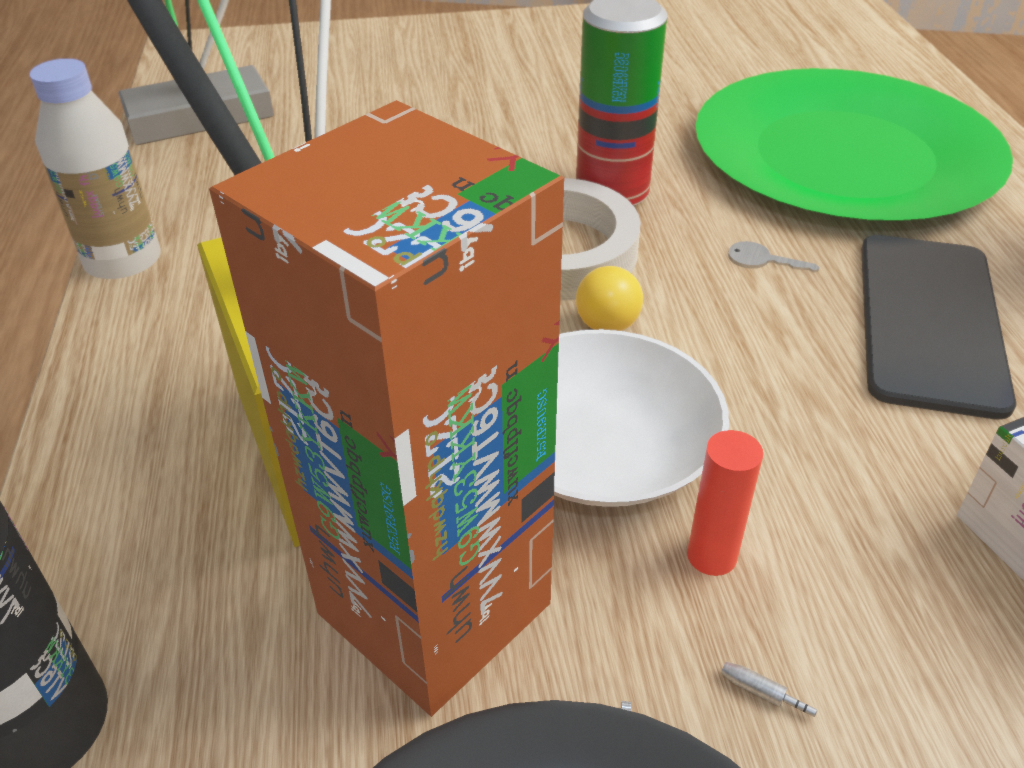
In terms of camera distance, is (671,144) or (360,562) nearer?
(360,562)

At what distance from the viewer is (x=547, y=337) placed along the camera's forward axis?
325mm

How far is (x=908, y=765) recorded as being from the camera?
1.256 feet

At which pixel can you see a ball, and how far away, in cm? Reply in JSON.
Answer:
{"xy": [609, 299], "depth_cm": 55.2}

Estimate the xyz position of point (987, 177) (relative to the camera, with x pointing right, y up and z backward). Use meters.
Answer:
(0.334, 0.145, -0.678)

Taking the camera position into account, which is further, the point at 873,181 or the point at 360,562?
the point at 873,181

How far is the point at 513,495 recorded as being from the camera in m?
0.361

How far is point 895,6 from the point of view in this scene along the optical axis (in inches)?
96.36

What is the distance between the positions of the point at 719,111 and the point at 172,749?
593mm

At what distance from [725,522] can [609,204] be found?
0.928ft

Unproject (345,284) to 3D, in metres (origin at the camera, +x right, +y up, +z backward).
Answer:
(-0.045, 0.027, -0.258)

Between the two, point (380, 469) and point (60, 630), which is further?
point (60, 630)

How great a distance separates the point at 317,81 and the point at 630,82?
0.740ft

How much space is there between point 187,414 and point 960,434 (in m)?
0.420

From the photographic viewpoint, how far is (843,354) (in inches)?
22.21

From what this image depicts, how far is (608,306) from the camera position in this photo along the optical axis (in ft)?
1.813

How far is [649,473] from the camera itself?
0.492 metres

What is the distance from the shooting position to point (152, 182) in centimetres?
71.1

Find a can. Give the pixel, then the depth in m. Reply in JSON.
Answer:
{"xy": [620, 94], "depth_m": 0.615}
